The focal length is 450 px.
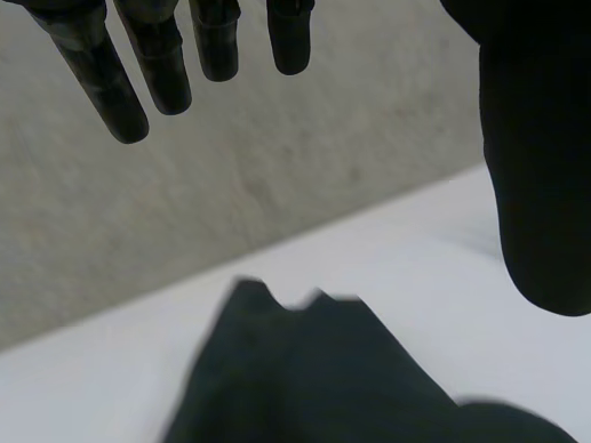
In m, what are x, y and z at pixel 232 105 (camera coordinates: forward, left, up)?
(0.704, 0.097, 0.179)

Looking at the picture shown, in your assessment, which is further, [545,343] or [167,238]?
[167,238]

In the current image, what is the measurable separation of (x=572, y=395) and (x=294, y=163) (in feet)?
1.756

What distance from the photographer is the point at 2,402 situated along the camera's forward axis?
0.522 m

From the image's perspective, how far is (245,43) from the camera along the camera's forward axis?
69.0 cm

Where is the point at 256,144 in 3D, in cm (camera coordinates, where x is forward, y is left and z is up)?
(73.3, 6.3, 12.4)

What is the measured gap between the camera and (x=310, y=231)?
80.5cm

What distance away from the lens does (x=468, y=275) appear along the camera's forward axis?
0.532 metres

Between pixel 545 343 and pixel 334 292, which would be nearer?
pixel 545 343

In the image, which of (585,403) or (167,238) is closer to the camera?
(585,403)

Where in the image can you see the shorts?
[337, 408]

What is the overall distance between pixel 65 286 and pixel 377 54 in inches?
24.75

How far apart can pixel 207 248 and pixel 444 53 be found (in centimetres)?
55.7

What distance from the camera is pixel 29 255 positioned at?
63.9 cm

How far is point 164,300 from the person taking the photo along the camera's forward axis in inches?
27.10

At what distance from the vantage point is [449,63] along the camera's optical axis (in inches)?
33.14

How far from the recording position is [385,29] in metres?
0.775

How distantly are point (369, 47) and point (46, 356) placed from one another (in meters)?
0.690
